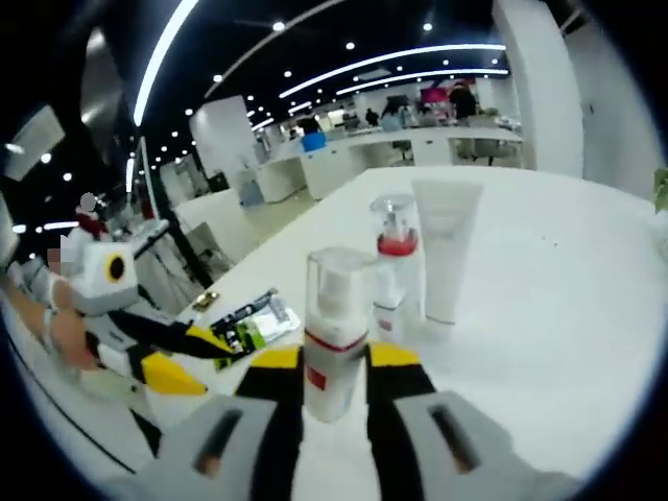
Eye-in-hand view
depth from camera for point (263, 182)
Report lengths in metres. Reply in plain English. Approximately 3.41 m.
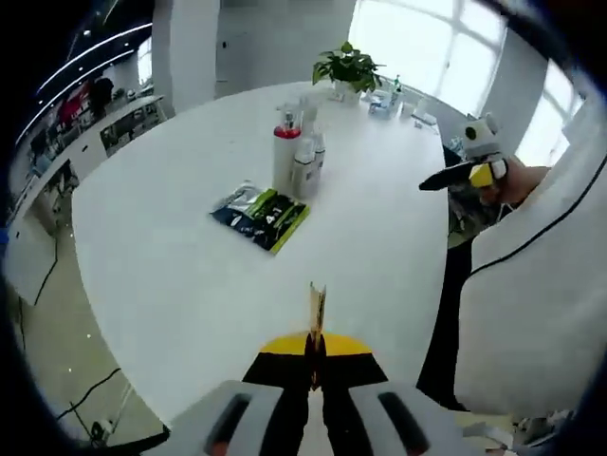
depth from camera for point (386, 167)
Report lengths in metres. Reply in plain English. Approximately 0.51 m.
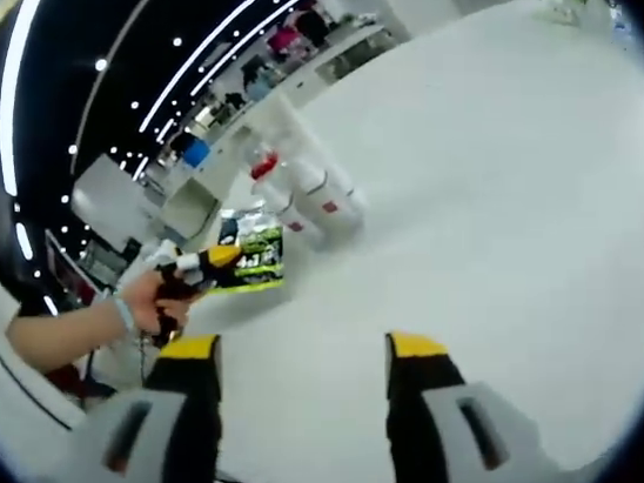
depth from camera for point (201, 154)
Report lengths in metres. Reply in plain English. Approximately 2.67 m.
